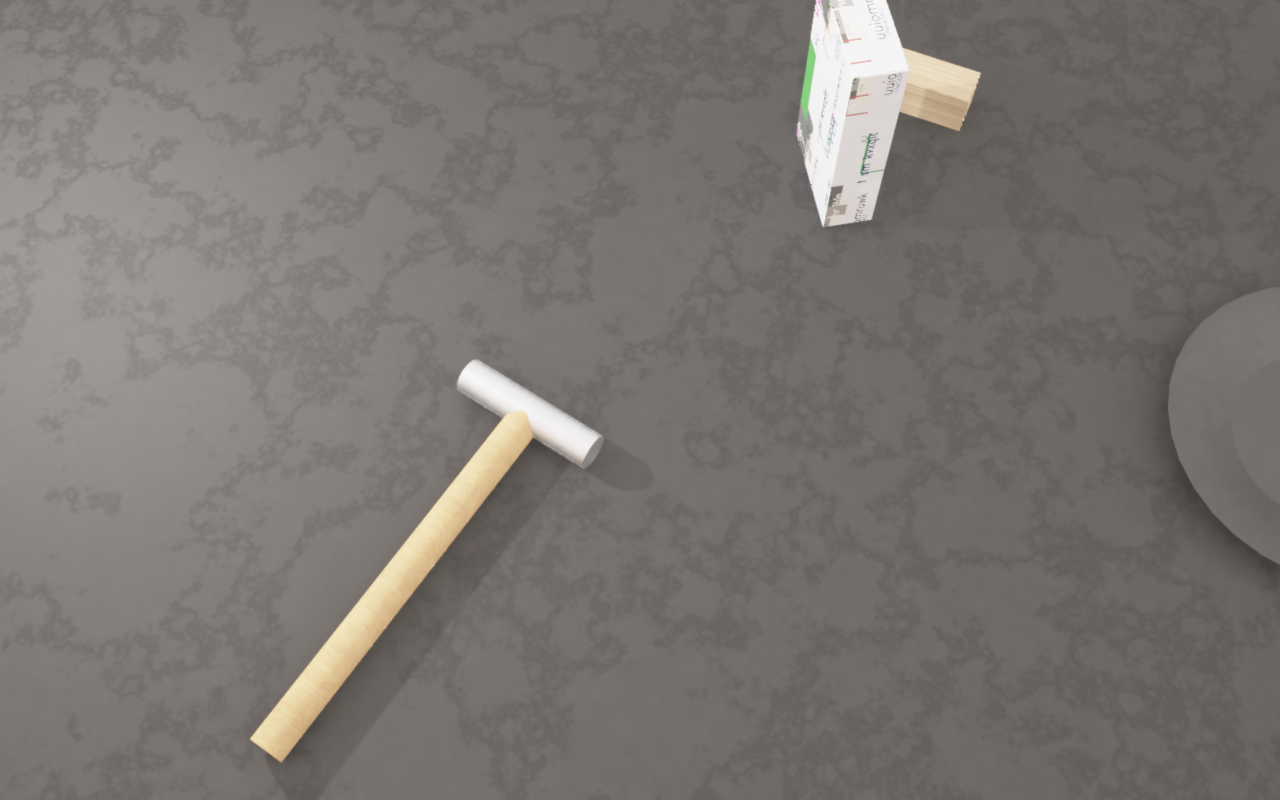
Q1. So how far away from us is the hammer at (428, 542) in this picture in mm? Tell me briefly.
A1. Looks like 888 mm.

Q2. camera to the box at (850, 105) distance pls
(Unit: mm) Tell me briefly.
A2. Around 892 mm.

Q3. how far between the point at (1239, 409) and the box at (850, 105)
(Unit: mm) Tell me briefly.
A3. Looks like 358 mm.

Q4. what depth is the point at (1239, 409) at
(Unit: mm) Tell me briefly.
A4. Roughly 947 mm from the viewpoint.

Q5. What distance separates the point at (1239, 370) from the hammer at (428, 542) in mm? Tell me briefly.
A5. I get 593 mm.

